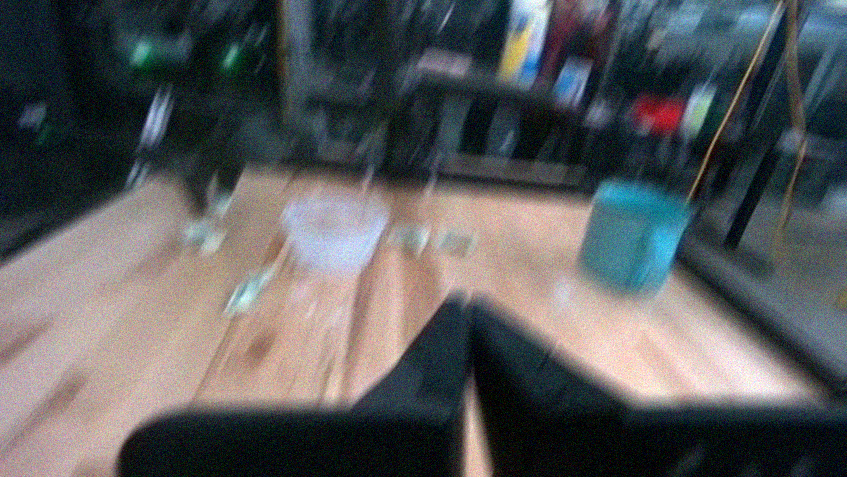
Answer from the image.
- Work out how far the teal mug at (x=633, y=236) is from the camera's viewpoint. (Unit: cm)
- Roughly 45.6 cm.
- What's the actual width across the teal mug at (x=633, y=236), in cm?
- It's about 9.5 cm across.
